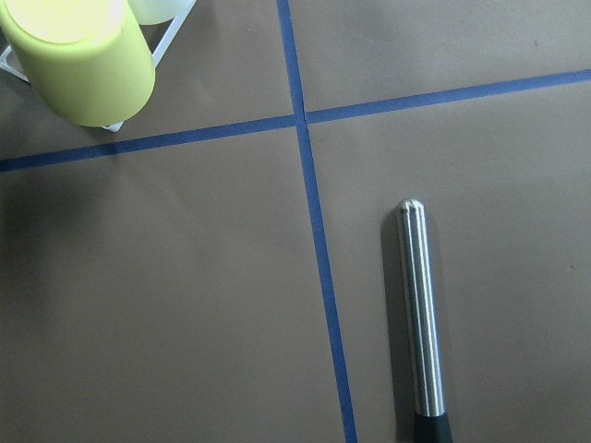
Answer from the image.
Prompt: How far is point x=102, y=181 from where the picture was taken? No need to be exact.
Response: The depth is 35 cm.

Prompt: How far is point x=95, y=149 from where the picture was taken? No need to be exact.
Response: The depth is 35 cm.

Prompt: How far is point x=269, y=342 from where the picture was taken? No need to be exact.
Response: The depth is 36 cm.

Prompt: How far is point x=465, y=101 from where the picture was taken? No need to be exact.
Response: The depth is 36 cm.

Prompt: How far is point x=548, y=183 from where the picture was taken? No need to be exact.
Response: The depth is 36 cm.

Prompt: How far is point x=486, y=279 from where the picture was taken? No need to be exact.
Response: The depth is 36 cm.

